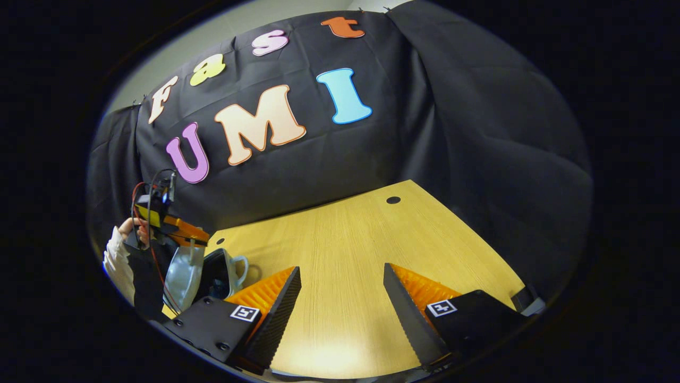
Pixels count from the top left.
Operator: distance from camera to the bare table at (x=361, y=239) in centimeters? Roughly is fine. Return JSON.
Robot: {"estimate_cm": 49}
Operator: Do you think point (x=351, y=173) or point (x=379, y=281) is closer to the camera? Return JSON.
Robot: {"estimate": "point (x=379, y=281)"}
Operator: Measure how much further back point (x=379, y=102) is relative to point (x=457, y=223). Give it in centimeters. Roughly is fine. Return JSON.
Robot: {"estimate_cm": 21}
Operator: Point (x=467, y=179): less than 36 cm from camera? Return JSON.
Robot: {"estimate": false}
